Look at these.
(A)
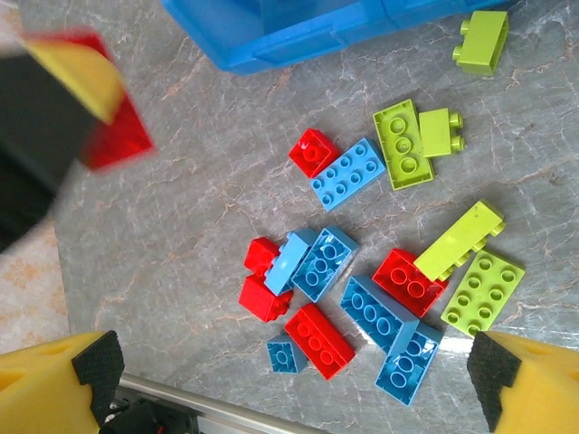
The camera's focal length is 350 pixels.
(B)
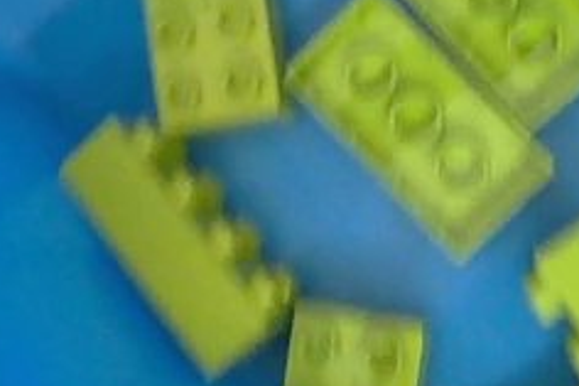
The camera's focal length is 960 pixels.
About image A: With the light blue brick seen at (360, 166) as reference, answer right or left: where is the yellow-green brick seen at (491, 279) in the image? Right.
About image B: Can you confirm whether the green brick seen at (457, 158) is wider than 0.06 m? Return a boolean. False
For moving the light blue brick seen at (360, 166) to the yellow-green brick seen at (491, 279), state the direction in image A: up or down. Down.
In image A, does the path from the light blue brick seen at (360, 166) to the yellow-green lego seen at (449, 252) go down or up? Down.
